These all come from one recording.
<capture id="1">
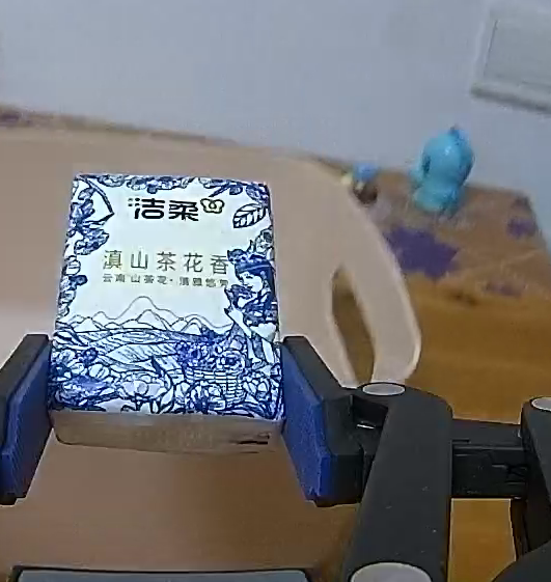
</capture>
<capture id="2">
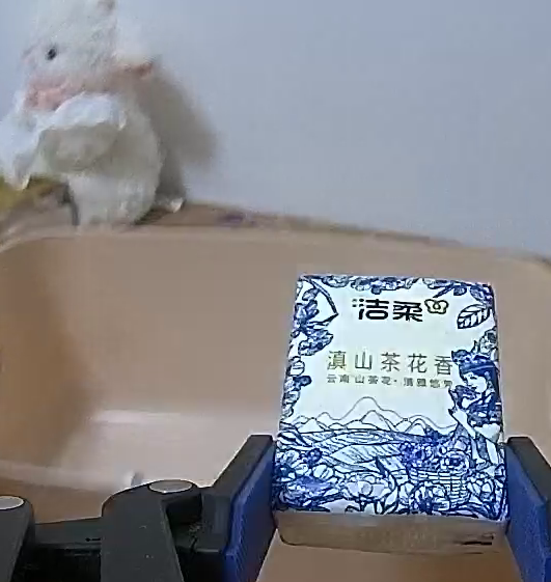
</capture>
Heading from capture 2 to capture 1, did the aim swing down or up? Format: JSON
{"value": "down"}
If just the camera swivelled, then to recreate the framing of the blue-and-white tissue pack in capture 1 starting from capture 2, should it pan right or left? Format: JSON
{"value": "right"}
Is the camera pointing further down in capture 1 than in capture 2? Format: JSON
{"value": "yes"}
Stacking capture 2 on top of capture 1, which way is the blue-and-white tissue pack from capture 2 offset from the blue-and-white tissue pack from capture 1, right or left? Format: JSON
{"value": "right"}
